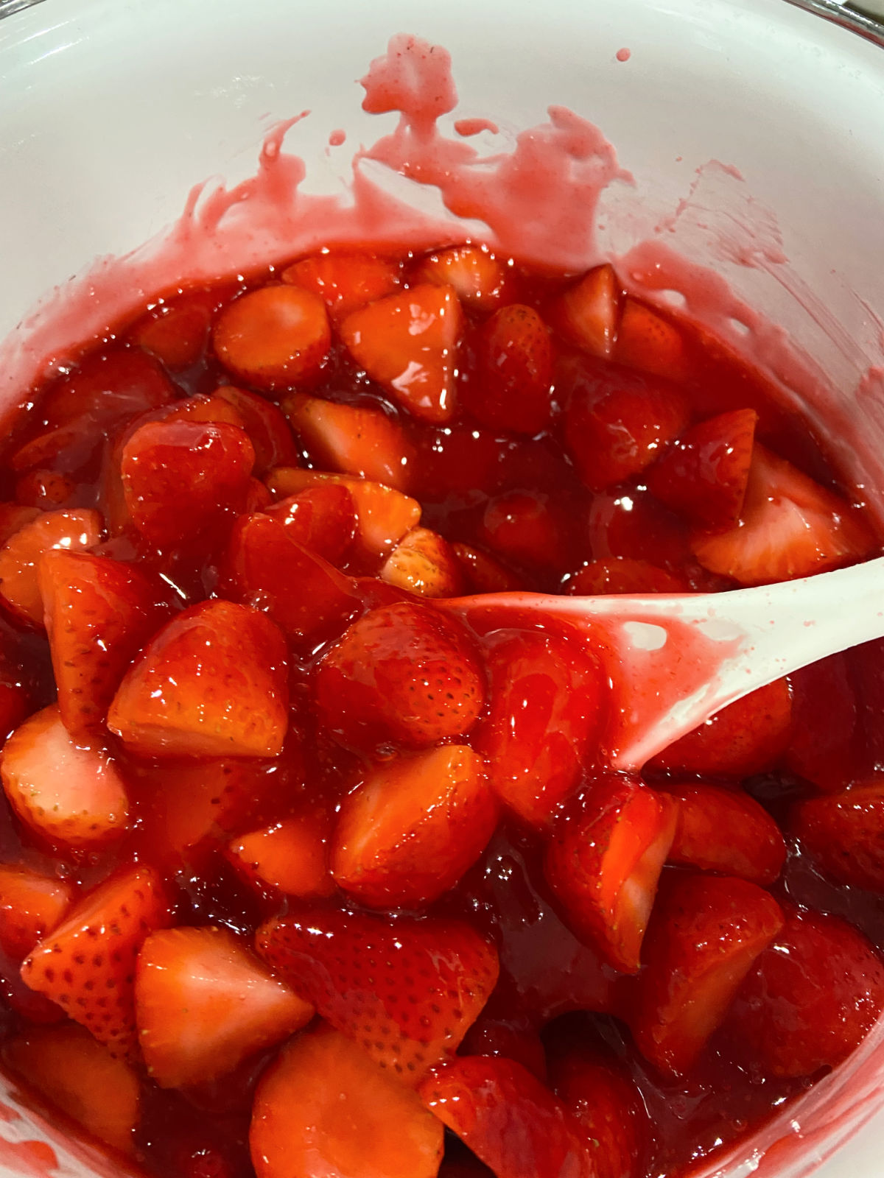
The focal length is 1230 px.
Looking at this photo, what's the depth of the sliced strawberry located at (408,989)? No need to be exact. Around 175 millimetres
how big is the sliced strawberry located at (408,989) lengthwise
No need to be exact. Around 34 millimetres
